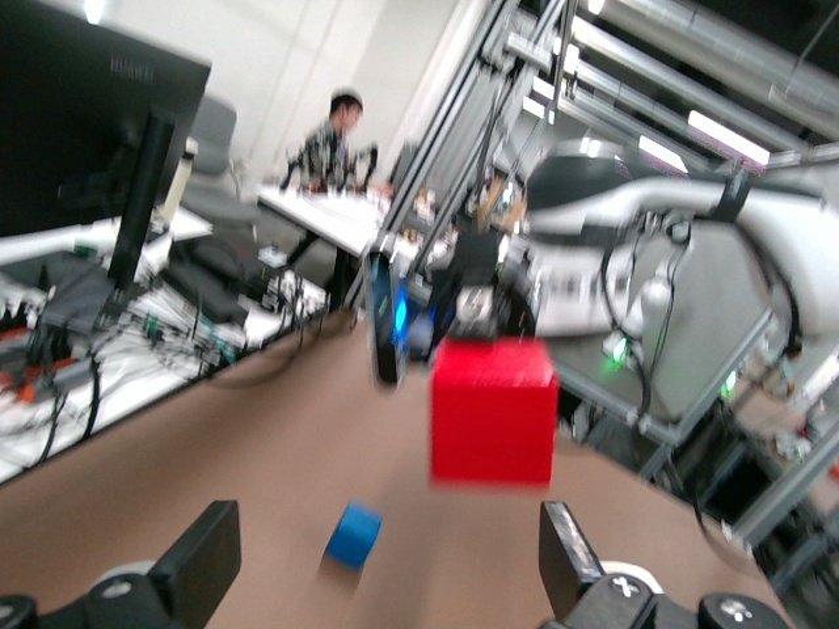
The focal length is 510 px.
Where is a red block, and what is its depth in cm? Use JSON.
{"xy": [490, 412], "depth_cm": 28.8}
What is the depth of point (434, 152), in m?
1.313
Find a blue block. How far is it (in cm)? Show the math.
Pixel: (355, 536)
Edges: (340, 564), (369, 510)
Apparent size = sqrt((369 - 340)**2 + (564 - 510)**2) = 61 px
True size ~ 7.3 cm
Depth = focal length * true size / apparent size = 510 * 7.3 / 61 = 61.0 cm
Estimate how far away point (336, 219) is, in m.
2.358
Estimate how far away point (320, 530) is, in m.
0.664
